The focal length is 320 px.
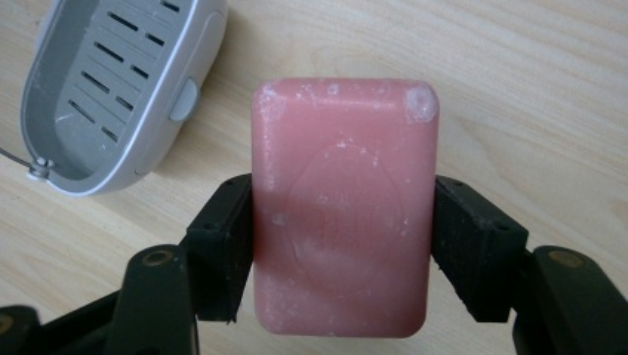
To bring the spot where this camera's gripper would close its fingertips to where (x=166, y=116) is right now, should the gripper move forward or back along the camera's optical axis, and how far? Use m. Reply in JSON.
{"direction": "forward", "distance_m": 0.025}

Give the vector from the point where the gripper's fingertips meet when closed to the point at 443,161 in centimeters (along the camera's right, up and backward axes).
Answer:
(6.0, 1.5, -5.7)

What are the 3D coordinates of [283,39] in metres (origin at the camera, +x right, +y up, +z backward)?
(-0.016, 0.076, -0.177)

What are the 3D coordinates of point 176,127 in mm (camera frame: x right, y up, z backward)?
(-63, 23, -149)

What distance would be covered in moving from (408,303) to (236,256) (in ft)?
0.16

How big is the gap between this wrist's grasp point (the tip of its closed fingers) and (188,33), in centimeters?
8.6

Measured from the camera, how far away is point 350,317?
0.09 meters

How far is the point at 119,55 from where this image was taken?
15.8 centimetres

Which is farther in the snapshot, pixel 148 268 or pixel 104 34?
pixel 104 34

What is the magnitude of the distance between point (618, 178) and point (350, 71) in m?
0.14

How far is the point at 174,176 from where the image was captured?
0.625 ft

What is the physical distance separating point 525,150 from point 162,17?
0.621ft

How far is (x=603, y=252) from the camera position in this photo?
0.525ft

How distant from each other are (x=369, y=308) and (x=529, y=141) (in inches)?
5.25

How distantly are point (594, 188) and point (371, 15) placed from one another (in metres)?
0.14

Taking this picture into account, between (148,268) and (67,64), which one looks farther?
(67,64)

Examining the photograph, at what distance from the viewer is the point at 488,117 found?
165mm

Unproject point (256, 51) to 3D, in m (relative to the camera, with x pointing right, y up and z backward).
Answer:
(-0.032, 0.071, -0.179)

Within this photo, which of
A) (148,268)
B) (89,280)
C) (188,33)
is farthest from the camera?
(89,280)

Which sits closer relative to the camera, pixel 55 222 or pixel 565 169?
pixel 565 169

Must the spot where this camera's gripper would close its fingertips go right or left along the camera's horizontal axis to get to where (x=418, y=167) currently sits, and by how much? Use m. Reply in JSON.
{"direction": "right", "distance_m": 0.018}

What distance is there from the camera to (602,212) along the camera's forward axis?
160 mm

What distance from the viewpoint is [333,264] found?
0.09 metres

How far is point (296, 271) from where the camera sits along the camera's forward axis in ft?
0.28

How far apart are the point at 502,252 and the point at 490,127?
11.7 cm

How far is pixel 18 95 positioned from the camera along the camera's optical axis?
0.20 metres

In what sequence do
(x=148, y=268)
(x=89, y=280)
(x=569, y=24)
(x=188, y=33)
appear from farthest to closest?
(x=89, y=280) → (x=569, y=24) → (x=188, y=33) → (x=148, y=268)
